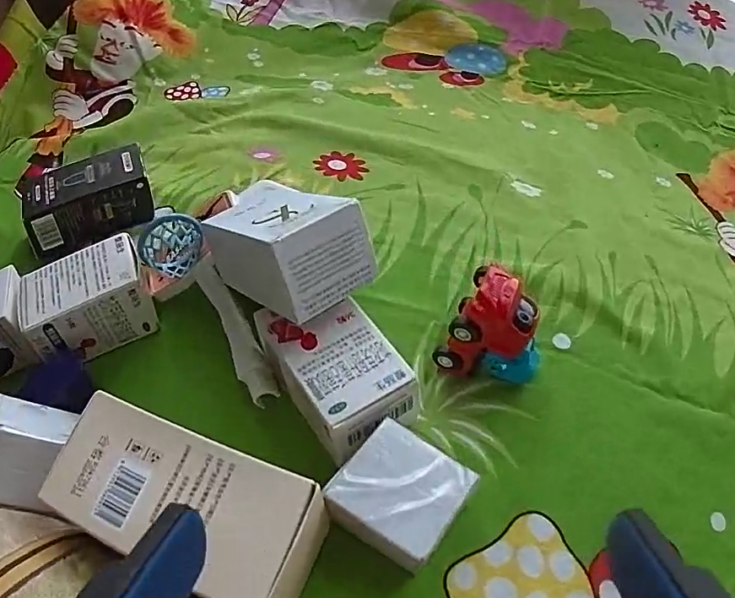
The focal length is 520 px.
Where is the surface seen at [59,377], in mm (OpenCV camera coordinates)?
(-146, 33, 213)

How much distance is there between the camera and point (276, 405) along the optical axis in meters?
0.232

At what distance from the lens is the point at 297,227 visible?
7.40 inches

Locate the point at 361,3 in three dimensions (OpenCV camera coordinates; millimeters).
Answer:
(-11, -304, 474)

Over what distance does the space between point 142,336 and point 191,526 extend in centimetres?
18.0

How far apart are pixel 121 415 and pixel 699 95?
50.8 centimetres

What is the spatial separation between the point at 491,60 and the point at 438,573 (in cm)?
42.9

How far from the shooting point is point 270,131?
381mm

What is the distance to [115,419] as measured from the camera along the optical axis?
173 millimetres

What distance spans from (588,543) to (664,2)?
52.0 cm

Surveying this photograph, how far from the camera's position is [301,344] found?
207 mm

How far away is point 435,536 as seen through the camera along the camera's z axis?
16.3 centimetres

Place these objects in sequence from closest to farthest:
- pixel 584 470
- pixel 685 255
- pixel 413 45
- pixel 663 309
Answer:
1. pixel 584 470
2. pixel 663 309
3. pixel 685 255
4. pixel 413 45

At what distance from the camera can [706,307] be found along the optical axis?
0.269 metres

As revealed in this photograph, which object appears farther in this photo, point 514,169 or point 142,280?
point 514,169

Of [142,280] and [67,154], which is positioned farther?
[67,154]

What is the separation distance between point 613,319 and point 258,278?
0.185 meters

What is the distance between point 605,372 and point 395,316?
11.1cm

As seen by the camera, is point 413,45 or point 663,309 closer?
point 663,309

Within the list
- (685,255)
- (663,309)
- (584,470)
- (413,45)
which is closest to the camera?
(584,470)

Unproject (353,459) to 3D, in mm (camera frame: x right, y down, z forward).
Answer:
(-6, 57, 181)

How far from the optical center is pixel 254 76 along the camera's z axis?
0.447 m

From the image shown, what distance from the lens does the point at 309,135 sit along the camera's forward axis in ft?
1.233
